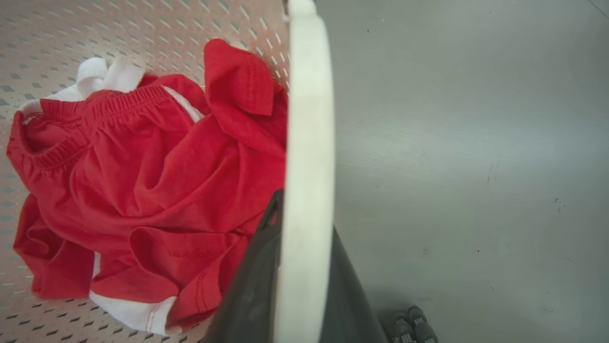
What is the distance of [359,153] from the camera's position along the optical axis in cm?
32.7

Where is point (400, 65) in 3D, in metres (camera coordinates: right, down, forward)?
(0.124, -0.168, 0.308)

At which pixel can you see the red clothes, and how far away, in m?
(143, 181), 0.149 m

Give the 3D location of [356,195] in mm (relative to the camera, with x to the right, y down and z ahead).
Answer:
(70, 6, 333)

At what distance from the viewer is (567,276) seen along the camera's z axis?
0.947ft

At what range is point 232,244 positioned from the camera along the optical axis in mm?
163

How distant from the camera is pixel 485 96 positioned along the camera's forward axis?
11.51 inches

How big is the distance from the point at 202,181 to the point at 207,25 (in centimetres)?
9.6

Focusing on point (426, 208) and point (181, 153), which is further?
point (426, 208)

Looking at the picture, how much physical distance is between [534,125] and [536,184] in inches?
2.91

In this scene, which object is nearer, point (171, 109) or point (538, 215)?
point (171, 109)

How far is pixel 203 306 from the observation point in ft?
0.490

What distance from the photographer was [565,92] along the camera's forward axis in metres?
0.272

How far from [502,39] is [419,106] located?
0.127 m

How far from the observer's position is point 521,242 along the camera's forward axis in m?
0.296

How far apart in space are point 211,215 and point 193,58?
0.113 metres

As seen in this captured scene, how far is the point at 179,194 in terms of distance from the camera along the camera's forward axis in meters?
0.151

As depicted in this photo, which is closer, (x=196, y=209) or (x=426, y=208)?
(x=196, y=209)
